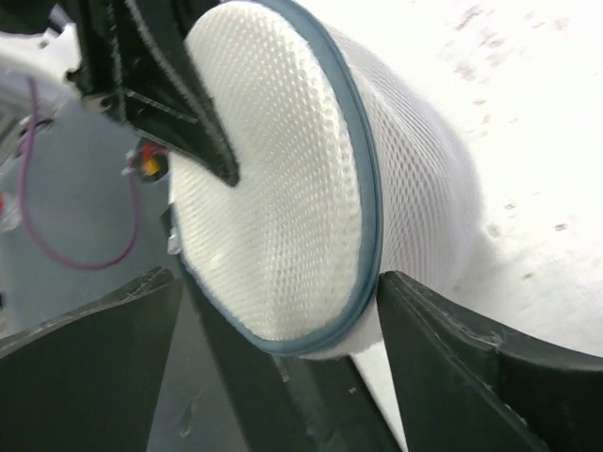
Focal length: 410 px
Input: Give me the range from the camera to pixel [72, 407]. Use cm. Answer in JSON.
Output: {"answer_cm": 7.8}
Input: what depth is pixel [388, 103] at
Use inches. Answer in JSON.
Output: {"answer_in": 5.8}
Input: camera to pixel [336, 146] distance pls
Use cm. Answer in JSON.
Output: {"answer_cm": 13.2}
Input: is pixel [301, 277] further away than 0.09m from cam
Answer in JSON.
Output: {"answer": true}
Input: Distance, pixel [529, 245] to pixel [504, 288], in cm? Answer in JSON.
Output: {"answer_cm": 3.8}
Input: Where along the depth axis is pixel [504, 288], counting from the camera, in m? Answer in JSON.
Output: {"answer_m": 0.317}
